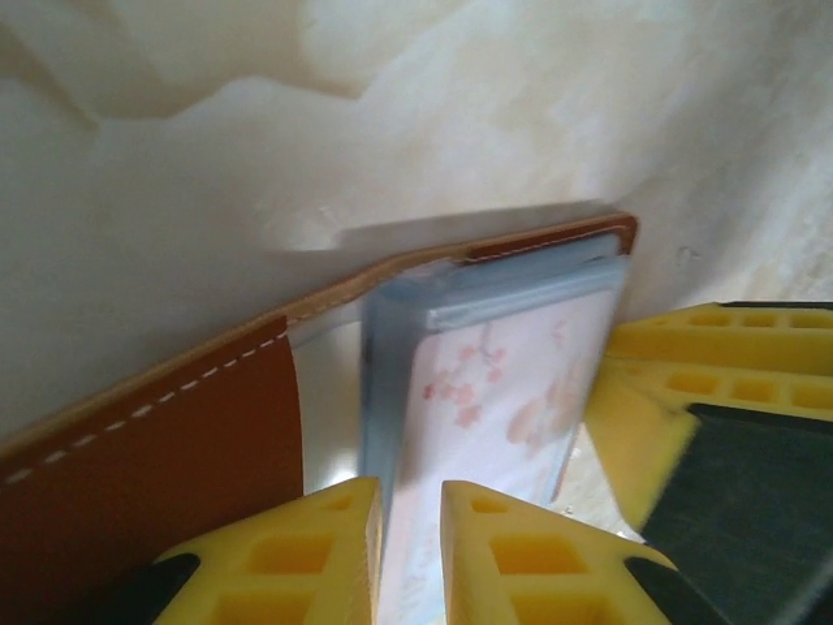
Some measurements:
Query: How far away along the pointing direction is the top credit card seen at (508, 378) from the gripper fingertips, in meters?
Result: 0.018 m
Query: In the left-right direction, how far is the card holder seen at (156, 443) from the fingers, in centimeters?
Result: Left 3.5 cm
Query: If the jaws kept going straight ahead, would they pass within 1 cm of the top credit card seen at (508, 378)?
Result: No
